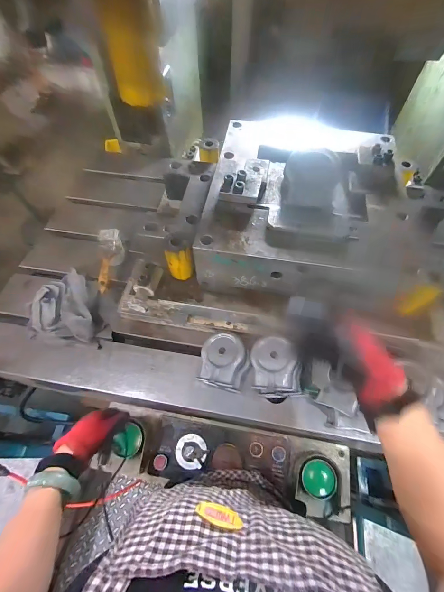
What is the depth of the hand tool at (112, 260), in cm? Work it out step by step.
Edge pixels: (103, 229), (103, 293)
True span parallel to the image plane ≈ 17.4 cm
Apparent span = 293 - 229 = 64 px
Focal length ≈ 280 px
Depth = focal length · true span / apparent span = 280 · 17.4 / 64 = 76.1 cm
